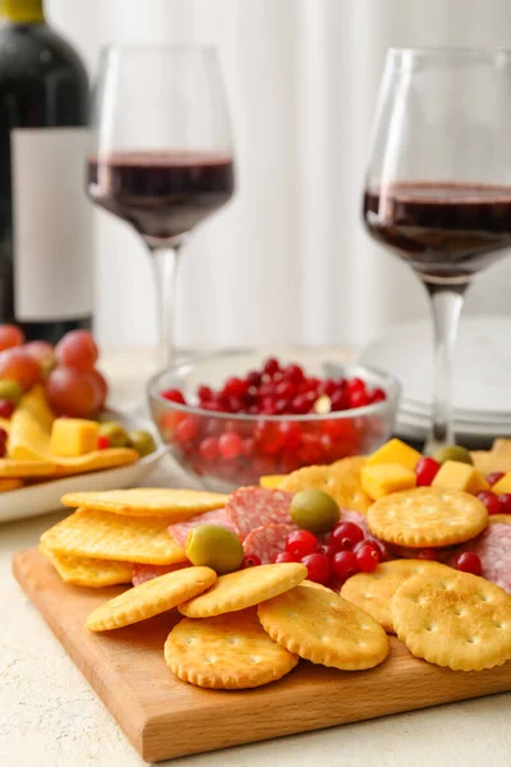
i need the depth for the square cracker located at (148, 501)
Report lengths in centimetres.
Approx. 74.8 centimetres

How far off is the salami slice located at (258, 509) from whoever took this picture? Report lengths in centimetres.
Approx. 76.0 centimetres

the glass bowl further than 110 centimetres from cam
No

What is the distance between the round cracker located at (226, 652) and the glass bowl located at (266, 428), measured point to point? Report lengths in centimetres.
Approx. 19.9 centimetres

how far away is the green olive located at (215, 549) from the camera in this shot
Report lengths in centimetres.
Approx. 69.7 centimetres

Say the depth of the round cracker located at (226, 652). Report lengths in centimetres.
Approx. 65.3 centimetres

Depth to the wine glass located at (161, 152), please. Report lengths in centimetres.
Approx. 99.4 centimetres

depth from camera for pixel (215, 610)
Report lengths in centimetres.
Approx. 65.9 centimetres

